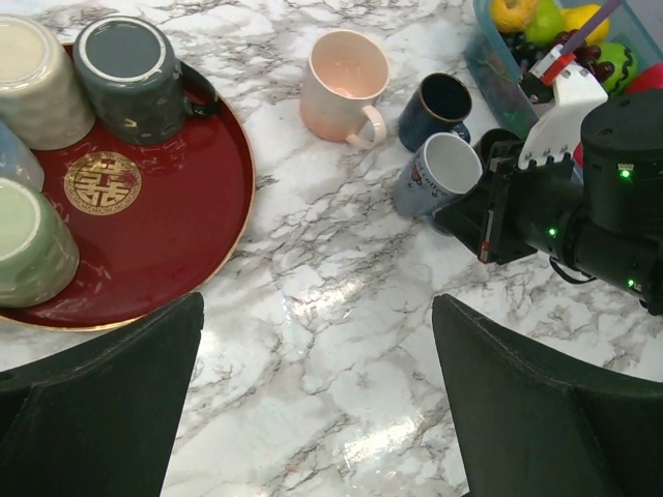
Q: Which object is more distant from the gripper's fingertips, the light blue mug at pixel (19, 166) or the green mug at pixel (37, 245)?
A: the light blue mug
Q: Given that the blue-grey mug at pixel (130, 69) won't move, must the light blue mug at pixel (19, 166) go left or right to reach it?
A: right
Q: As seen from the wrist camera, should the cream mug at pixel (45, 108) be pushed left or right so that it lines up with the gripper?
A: right
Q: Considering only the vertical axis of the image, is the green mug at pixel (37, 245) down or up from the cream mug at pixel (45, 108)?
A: down
